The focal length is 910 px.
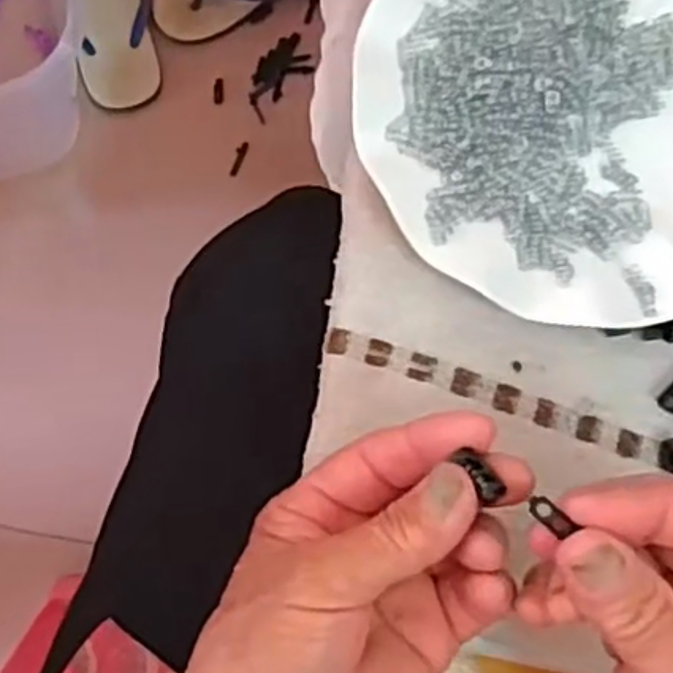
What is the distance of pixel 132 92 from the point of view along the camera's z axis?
870 millimetres

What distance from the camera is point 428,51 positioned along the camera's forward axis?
0.387 metres

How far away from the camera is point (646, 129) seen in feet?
1.337

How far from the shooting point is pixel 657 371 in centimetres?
40.2

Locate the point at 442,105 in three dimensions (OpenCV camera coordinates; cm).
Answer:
(4.1, -9.6, 38.7)

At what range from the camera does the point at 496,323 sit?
0.391 metres

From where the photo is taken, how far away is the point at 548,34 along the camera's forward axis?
15.78 inches

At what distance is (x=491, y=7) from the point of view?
1.309 feet

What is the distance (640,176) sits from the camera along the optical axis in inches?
15.87

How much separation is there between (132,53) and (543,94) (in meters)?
0.583

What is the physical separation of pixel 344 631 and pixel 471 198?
7.07 inches

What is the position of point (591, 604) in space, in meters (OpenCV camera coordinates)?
(0.071, 0.077, 0.286)

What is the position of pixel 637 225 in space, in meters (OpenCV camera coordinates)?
(0.118, -0.046, 0.397)

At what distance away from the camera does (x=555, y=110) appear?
39.8 centimetres

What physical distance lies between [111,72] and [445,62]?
56.3cm
